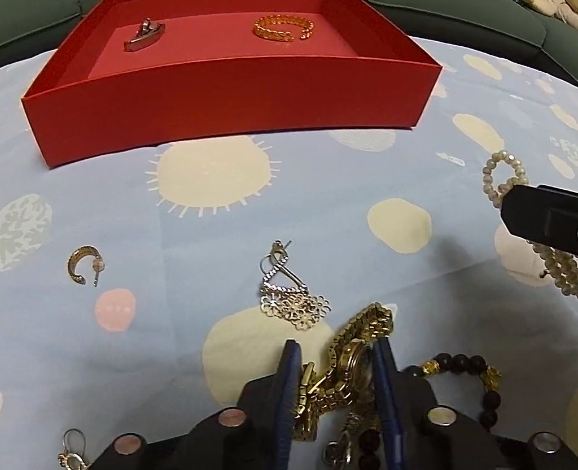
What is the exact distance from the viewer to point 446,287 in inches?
5.83

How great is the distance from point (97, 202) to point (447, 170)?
20.1 cm

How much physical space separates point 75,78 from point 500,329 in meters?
0.315

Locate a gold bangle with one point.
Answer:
(280, 26)

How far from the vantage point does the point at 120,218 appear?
0.512ft

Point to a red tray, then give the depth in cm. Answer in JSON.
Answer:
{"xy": [224, 94], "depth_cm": 17.1}

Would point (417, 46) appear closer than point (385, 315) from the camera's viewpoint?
No

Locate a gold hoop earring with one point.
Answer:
(83, 264)

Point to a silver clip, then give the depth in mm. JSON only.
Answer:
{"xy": [144, 37], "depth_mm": 264}

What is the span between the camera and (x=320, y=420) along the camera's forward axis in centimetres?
11.1

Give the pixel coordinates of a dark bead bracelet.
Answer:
[456, 366]

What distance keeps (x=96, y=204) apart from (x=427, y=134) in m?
0.208

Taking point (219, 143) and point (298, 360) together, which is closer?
point (298, 360)

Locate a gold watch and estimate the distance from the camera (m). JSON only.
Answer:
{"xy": [356, 346], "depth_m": 0.120}

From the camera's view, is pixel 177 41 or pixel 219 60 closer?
pixel 219 60

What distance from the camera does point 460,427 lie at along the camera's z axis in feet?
0.208

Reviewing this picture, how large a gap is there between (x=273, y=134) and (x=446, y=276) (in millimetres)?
124

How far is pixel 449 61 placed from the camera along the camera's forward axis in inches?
12.47

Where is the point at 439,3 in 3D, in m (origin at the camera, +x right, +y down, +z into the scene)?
(0.381, -0.650, 0.743)

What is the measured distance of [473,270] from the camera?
155mm

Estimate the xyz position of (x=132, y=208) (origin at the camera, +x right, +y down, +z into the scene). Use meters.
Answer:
(-0.077, -0.014, 0.160)

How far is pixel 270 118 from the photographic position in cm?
19.2

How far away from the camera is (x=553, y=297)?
0.149 metres
